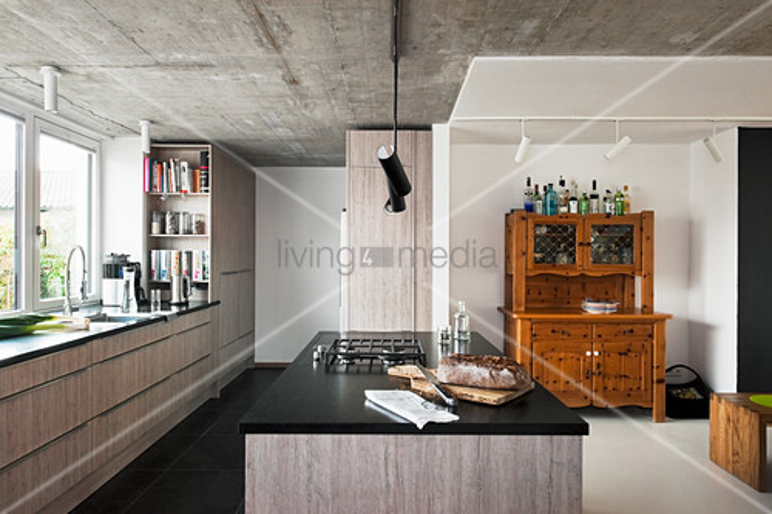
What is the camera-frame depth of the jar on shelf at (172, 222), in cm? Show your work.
Edges: (171, 211), (171, 234)
Real span across the view ~ 22.3 cm
Span in pixels = 234 - 211 = 23 px
Focal length ~ 560 px
Distance from the camera = focal length * real span / span in pixels = 560 * 22.3 / 23 = 543.0 cm
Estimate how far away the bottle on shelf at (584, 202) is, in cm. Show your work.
Edges: (583, 192), (583, 214)
Real span across the view ~ 20.2 cm
Span in pixels = 214 - 192 = 22 px
Distance from the camera = focal length * real span / span in pixels = 560 * 20.2 / 22 = 514.2 cm
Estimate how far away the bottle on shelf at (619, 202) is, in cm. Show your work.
Edges: (619, 189), (619, 215)
Real span across the view ~ 23.4 cm
Span in pixels = 215 - 189 = 26 px
Distance from the camera = focal length * real span / span in pixels = 560 * 23.4 / 26 = 504.0 cm
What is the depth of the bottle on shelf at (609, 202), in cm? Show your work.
Edges: (608, 189), (609, 215)
Real span across the view ~ 23.6 cm
Span in pixels = sqrt((609 - 608)**2 + (215 - 189)**2) = 26 px
Distance from the camera = focal length * real span / span in pixels = 560 * 23.6 / 26 = 508.3 cm
